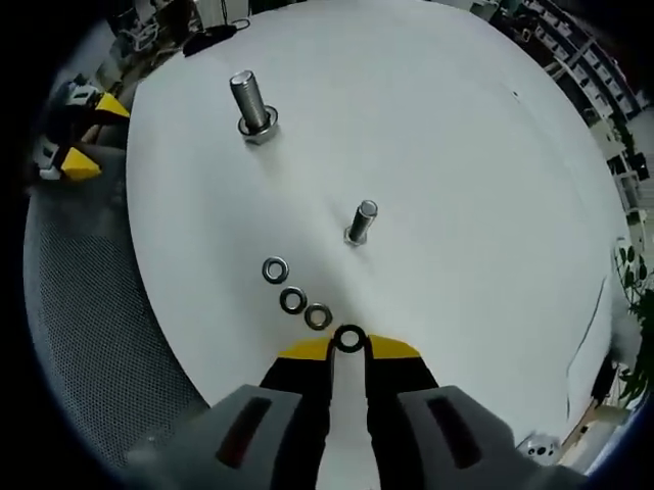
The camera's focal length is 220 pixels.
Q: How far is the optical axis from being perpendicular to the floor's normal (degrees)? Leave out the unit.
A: 80
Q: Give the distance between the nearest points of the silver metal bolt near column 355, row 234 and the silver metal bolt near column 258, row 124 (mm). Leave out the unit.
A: 98
